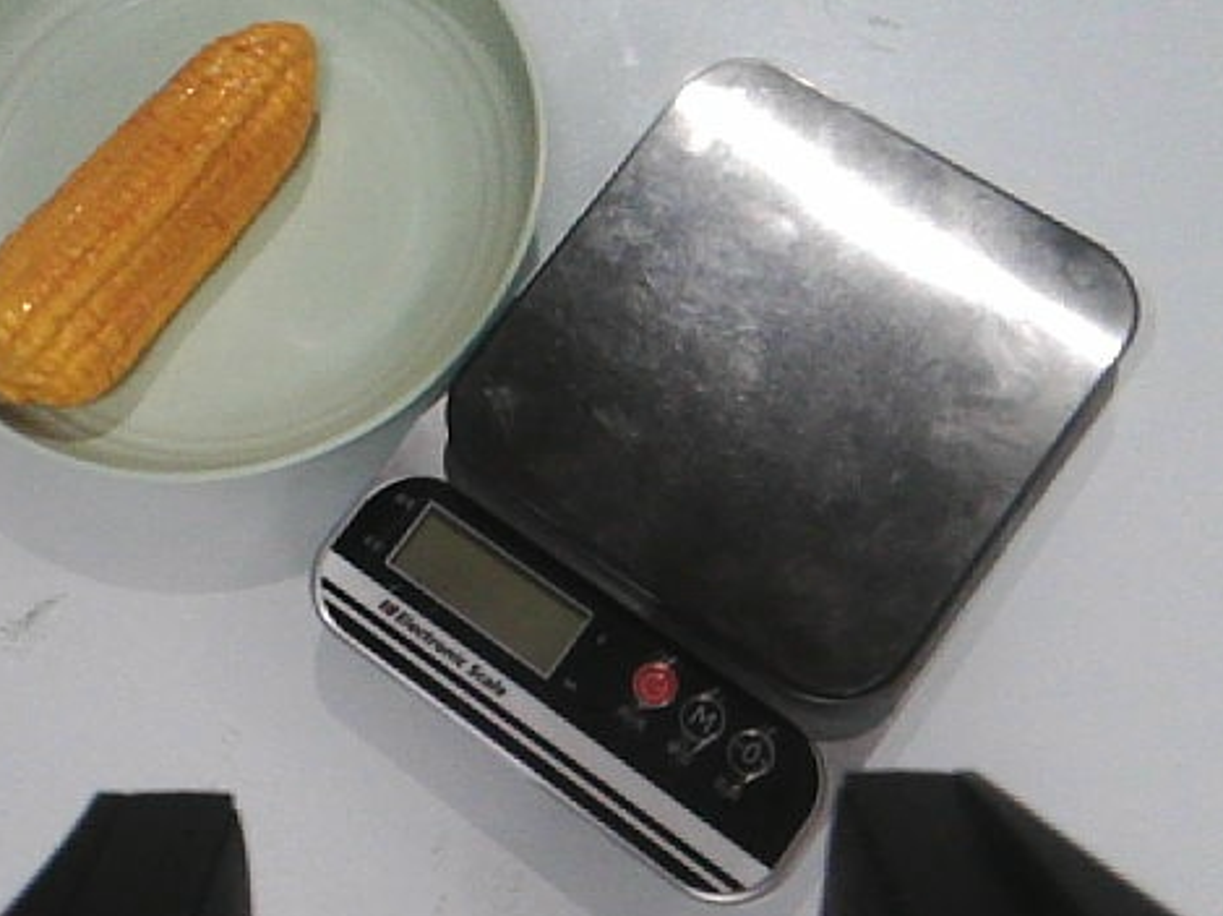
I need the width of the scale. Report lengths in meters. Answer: 0.136 meters
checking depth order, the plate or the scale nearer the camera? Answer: the scale
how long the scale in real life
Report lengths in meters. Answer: 0.193 meters
